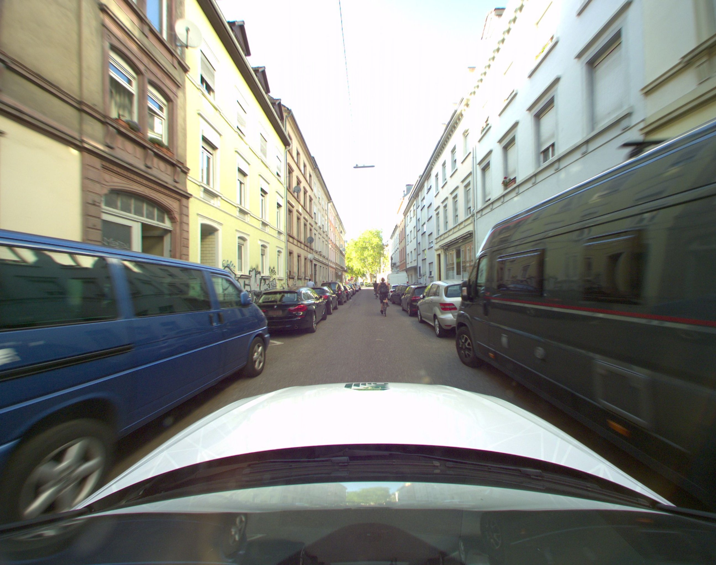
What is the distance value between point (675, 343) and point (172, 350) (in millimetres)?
3830

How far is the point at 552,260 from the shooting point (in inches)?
98.4

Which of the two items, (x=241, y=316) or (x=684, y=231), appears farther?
(x=241, y=316)

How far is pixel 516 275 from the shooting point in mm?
3271

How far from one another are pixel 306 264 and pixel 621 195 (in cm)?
2604

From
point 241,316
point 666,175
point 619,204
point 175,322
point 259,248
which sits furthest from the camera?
point 259,248

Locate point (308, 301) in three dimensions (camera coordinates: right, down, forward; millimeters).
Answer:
(-1690, 622, 8338)

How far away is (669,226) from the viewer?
1.56m

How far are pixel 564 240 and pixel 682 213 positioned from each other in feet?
2.94

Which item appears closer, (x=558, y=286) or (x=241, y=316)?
(x=558, y=286)

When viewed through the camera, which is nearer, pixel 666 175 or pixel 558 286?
pixel 666 175

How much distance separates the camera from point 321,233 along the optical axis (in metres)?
35.6

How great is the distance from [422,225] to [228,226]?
840 inches

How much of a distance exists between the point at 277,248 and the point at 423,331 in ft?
42.0

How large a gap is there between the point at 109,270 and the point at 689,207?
390 cm

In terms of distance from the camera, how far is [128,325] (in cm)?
222

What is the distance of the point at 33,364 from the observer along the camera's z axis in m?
1.57

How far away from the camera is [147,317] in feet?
7.99

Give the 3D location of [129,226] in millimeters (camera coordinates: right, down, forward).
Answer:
(-6151, -1409, 7063)

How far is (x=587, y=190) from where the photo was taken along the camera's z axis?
218cm

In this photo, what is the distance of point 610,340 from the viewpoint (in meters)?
1.90

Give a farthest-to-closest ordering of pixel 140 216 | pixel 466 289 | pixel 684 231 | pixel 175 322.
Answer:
pixel 140 216 > pixel 466 289 > pixel 175 322 > pixel 684 231

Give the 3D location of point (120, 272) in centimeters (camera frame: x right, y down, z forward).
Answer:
(-209, -7, 230)
